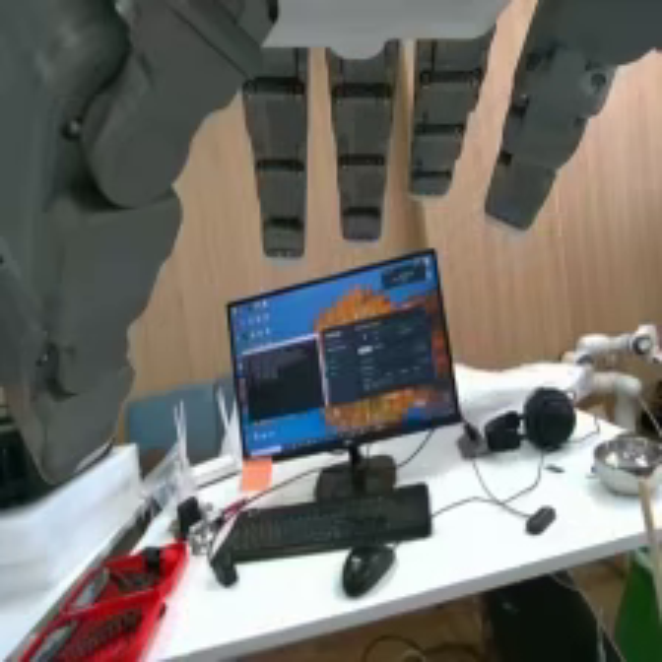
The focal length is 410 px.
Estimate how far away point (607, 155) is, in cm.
262.8
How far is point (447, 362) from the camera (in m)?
0.98
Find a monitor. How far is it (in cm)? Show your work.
Position in the image: (356, 356)
Opposite edges: (237, 384), (447, 335)
Span in the image = sqrt((447 - 237)**2 + (384 - 335)**2) = 216 px
Physical span ~ 53.8 cm
Distance from the camera = focal length * physical span / span in the image = 410 * 53.8 / 216 = 102.1 cm
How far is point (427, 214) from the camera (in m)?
2.50
